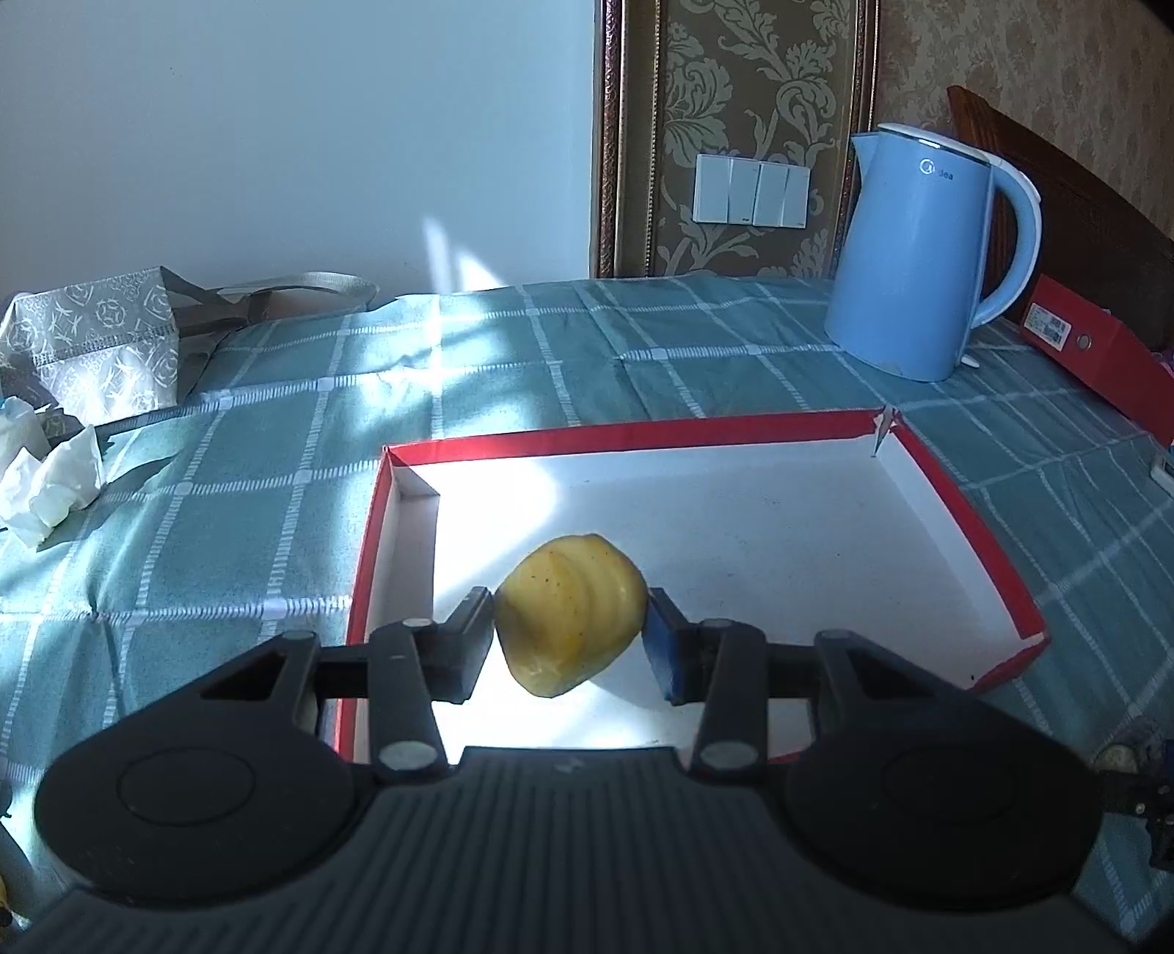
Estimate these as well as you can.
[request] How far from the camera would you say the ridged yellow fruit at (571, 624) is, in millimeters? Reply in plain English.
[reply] From where the picture was taken, the ridged yellow fruit at (571, 624) is about 133 millimeters away.
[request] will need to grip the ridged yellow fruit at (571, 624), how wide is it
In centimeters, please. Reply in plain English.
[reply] Side to side, the width of the ridged yellow fruit at (571, 624) is about 4.4 centimeters.
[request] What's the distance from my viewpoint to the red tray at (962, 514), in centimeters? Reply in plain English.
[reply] The red tray at (962, 514) is at a depth of 25.1 centimeters.
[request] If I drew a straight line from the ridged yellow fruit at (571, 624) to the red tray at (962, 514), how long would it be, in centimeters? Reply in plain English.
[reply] The distance of the ridged yellow fruit at (571, 624) from the red tray at (962, 514) is about 25.2 centimeters.
